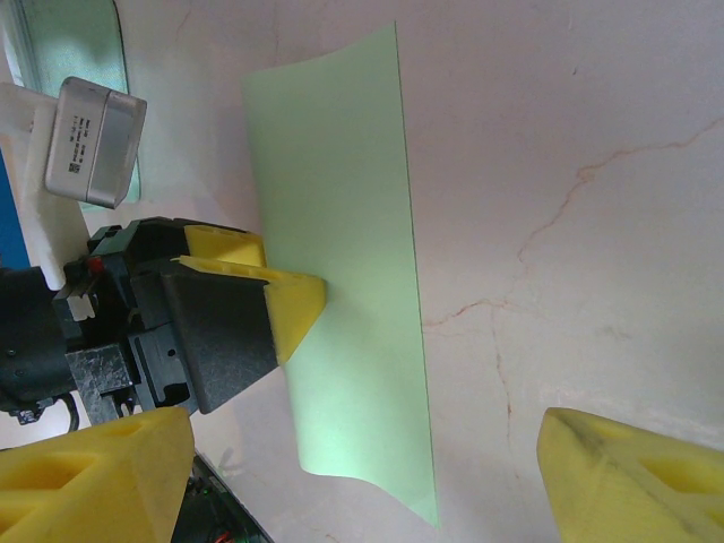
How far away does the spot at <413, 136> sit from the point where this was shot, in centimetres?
15.1 centimetres
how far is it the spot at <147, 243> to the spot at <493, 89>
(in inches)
6.9 inches
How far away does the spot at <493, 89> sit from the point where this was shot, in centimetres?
12.3 centimetres
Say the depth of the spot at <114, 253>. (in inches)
7.0 inches
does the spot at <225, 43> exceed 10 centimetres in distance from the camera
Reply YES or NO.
YES
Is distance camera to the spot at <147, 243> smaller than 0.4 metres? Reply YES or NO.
YES
